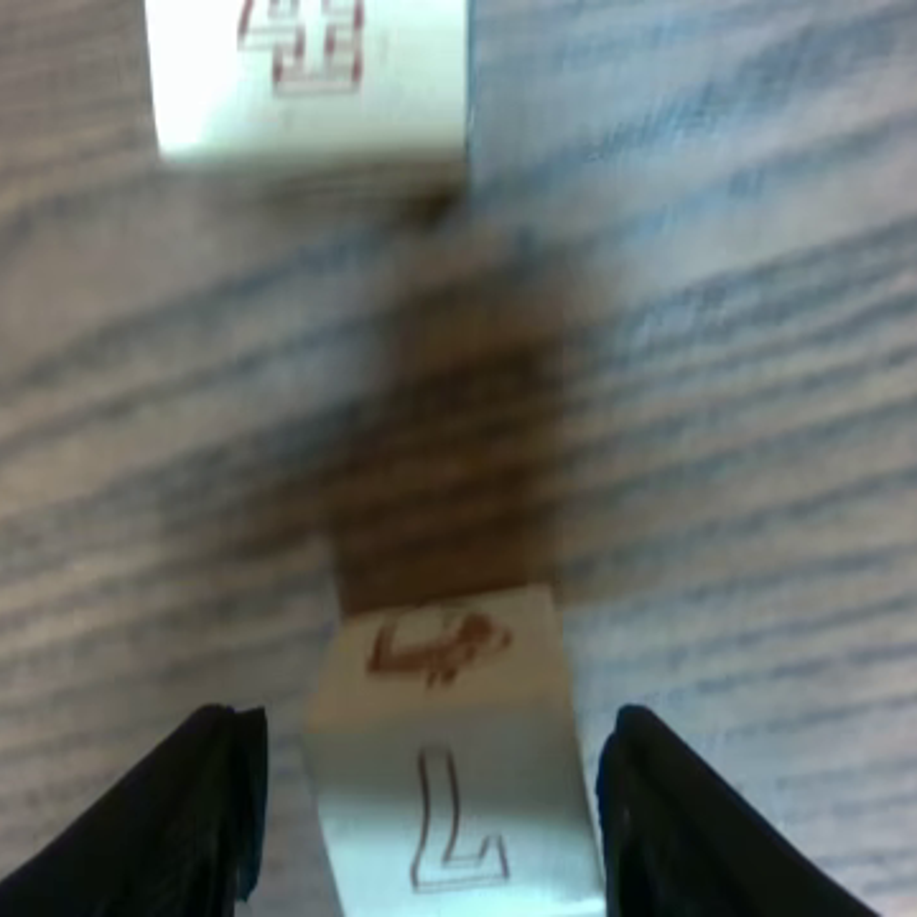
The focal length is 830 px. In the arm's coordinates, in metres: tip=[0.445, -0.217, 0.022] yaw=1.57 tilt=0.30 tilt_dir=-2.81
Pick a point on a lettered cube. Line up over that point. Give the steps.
Lettered cube: at (452, 666)
Going straight down, the gripper lands at: (394, 753)
Offset right in the picture: about 0.006 m
Offset up in the picture: about 0.011 m
Picture right, in the arm's axes = (cos(yaw), sin(yaw)) = (cos(1.57), sin(1.57)) = (0.001, 1.000)
Picture up, in the arm's axes = (-sin(yaw), cos(yaw)) = (-1.000, 0.001)
Move = offset right * picture right + offset up * picture up = 0.006 * (0.001, 1.000) + 0.011 * (-1.000, 0.001) = (-0.011, 0.006) m
New position = tip + move = (0.445, -0.217) + (-0.011, 0.006) = (0.434, -0.211) m
Length of the move = sqrt((-0.011)^2 + 0.006^2) = 0.013 m
Lined up to begin with (within 0.02 m)? 0.013 < 0.02, so yes
